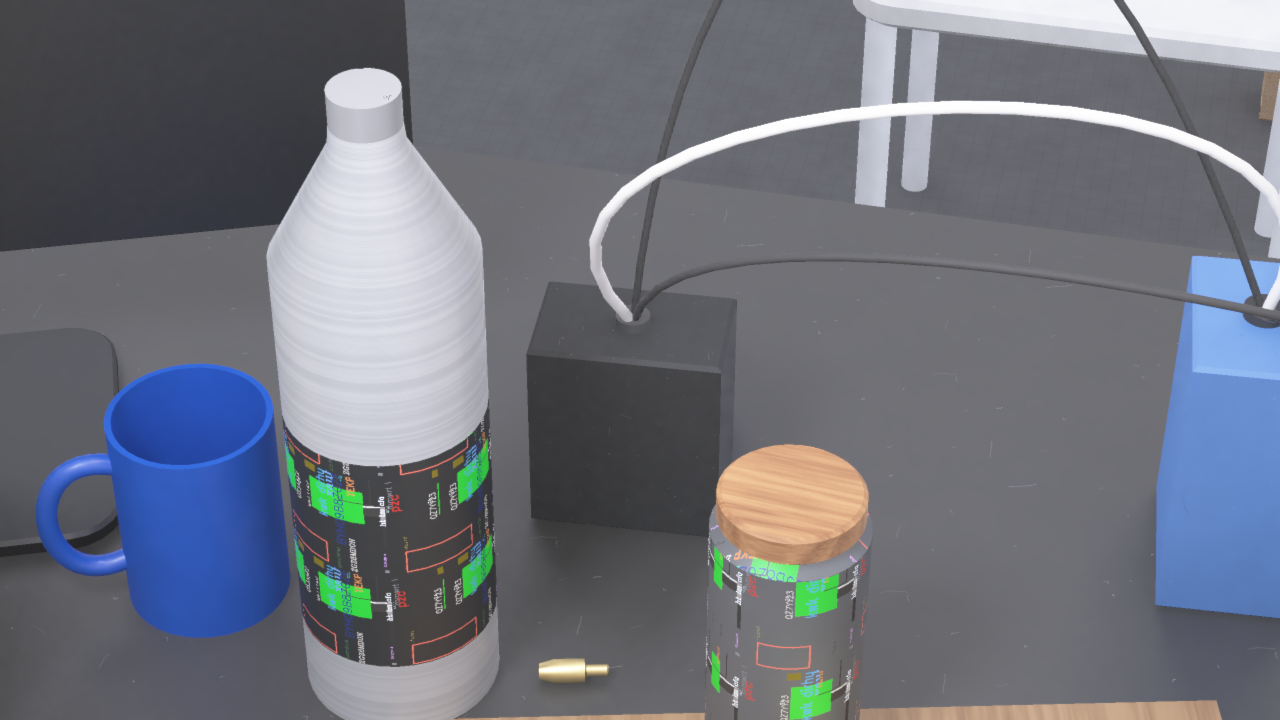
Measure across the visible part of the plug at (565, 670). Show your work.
Physical span ~ 3.1 cm
Edges: (539, 670), (608, 670)
Span in the image = 608 - 539 = 69 px
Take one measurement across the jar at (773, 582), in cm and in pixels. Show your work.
Physical span ~ 6.7 cm
Edges: (708, 581), (868, 585)
Span in the image = sqrt((868 - 708)**2 + (585 - 581)**2) = 160 px
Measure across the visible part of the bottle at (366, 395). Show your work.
Physical span ~ 8.6 cm
Edges: (281, 399), (487, 390)
Span in the image = sqrt((487 - 281)**2 + (399 - 390)**2) = 206 px
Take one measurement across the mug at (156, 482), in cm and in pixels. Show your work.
Physical span ~ 12.1 cm
Edges: (145, 375), (172, 633)
Span in the image = sqrt((172 - 145)**2 + (633 - 375)**2) = 259 px
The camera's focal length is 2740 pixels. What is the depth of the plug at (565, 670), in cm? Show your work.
Distance from the camera = focal length * physical span / span in the image = 2740 * 3.1 / 69 = 123.1 cm
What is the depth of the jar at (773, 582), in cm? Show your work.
Distance from the camera = focal length * physical span / span in the image = 2740 * 6.7 / 160 = 114.7 cm
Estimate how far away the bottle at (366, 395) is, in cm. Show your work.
Distance from the camera = focal length * physical span / span in the image = 2740 * 8.6 / 206 = 114.4 cm
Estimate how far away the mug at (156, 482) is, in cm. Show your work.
Distance from the camera = focal length * physical span / span in the image = 2740 * 12.1 / 259 = 128.0 cm
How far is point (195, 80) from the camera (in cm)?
126.8
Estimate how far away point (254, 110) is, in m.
1.283
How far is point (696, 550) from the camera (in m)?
1.322
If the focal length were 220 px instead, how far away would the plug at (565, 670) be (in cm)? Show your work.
Distance from the camera = focal length * physical span / span in the image = 220 * 3.1 / 69 = 9.9 cm
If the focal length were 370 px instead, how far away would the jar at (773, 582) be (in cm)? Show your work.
Distance from the camera = focal length * physical span / span in the image = 370 * 6.7 / 160 = 15.5 cm
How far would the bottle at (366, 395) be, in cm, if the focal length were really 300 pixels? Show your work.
Distance from the camera = focal length * physical span / span in the image = 300 * 8.6 / 206 = 12.5 cm
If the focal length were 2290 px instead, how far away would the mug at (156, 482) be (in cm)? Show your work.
Distance from the camera = focal length * physical span / span in the image = 2290 * 12.1 / 259 = 107.0 cm
